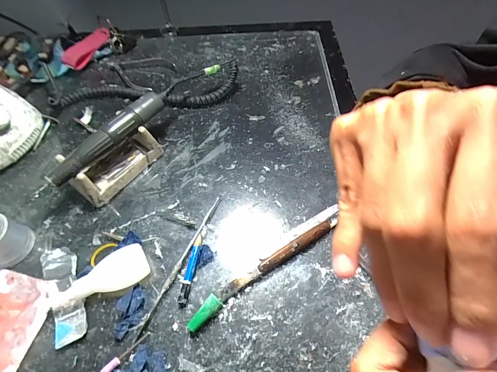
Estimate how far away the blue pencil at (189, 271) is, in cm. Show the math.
Edge pixels: (200, 234), (179, 307)
True size across the view ≈ 7.2 cm
Size in the image = √((200 − 179)² + (307 − 234)²) = 76 px
Focal length ≈ 290 px
Depth = focal length × true size ÷ size in the image = 290 × 7.2 ÷ 76 = 27.5 cm
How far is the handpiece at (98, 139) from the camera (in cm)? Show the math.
Edge pixels: (49, 181), (161, 96)
True size across the view ≈ 15.3 cm
Size in the image = √((161 − 49)² + (181 − 96)²) = 141 px
Depth = focal length × true size ÷ size in the image = 290 × 15.3 ÷ 141 = 31.5 cm
